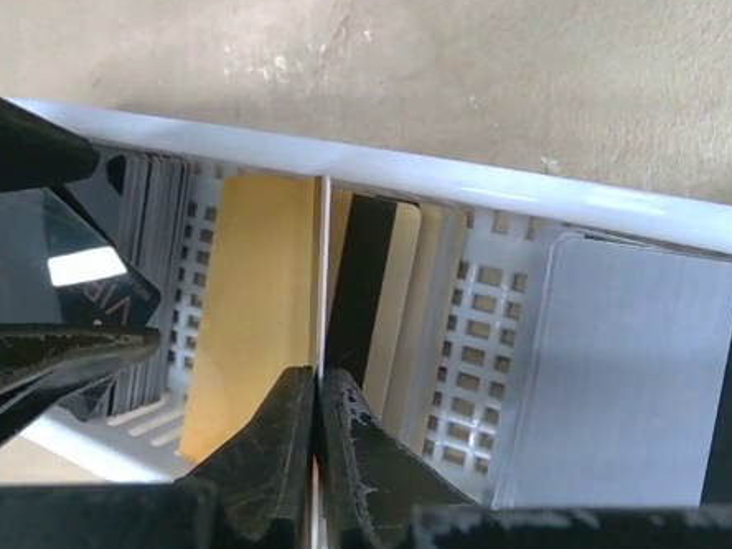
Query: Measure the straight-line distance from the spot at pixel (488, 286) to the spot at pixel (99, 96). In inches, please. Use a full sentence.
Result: The vector from the spot at pixel (488, 286) to the spot at pixel (99, 96) has a length of 6.4in.
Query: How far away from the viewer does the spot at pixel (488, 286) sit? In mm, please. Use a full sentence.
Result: The z-distance from the camera to the spot at pixel (488, 286) is 196mm.
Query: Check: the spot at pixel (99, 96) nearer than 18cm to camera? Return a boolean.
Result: False
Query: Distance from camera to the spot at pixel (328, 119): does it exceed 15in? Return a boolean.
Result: False
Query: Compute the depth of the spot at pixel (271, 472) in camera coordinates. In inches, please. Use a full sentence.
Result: The spot at pixel (271, 472) is at a depth of 3.4in.
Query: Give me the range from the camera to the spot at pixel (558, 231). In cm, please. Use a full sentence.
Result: The range from the camera to the spot at pixel (558, 231) is 16.0cm.
